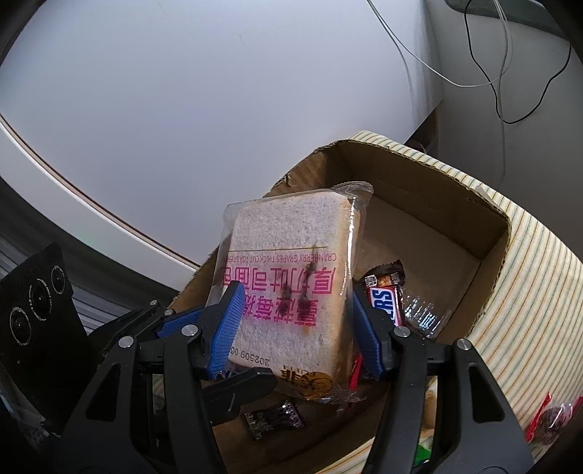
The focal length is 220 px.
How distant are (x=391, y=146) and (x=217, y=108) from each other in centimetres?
15.9

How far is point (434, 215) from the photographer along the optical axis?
0.155 metres

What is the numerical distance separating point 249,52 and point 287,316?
8.89 inches

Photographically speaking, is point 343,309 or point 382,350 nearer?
point 382,350

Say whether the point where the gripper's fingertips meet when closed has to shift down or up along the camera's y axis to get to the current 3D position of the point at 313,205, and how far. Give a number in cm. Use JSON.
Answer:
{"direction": "up", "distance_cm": 5.1}

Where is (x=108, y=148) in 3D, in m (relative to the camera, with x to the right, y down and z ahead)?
(-0.163, -0.072, 0.137)

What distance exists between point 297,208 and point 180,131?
140 mm

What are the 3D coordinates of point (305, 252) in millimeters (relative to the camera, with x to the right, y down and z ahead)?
(7, 11, 114)

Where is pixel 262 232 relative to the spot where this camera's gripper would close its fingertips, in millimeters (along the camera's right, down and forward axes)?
(-19, -35, 5)

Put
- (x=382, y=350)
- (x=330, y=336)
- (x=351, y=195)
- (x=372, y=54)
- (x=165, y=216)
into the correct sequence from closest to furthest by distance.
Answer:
(x=382, y=350), (x=330, y=336), (x=351, y=195), (x=165, y=216), (x=372, y=54)

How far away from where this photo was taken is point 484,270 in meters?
0.108

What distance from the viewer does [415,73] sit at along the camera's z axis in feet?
0.966

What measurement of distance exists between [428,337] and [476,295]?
0.049 meters

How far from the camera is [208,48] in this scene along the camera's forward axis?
14.1 centimetres

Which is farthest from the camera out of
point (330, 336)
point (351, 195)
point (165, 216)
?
point (165, 216)

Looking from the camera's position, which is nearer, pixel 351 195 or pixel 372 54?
pixel 351 195

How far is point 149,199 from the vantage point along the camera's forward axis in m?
0.187

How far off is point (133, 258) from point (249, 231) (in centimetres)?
15.9

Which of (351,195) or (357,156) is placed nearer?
(351,195)

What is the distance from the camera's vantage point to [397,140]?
37.1 cm

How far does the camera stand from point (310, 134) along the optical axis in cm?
26.0

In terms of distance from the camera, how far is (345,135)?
0.292 m

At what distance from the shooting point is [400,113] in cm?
33.4

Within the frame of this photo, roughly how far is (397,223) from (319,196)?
0.317 feet

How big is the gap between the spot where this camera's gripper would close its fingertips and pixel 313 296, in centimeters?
2.8

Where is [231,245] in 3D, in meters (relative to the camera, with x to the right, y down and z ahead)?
(-0.041, 0.010, 0.145)

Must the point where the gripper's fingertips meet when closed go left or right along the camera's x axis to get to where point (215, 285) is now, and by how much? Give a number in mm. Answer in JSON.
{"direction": "left", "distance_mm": 54}
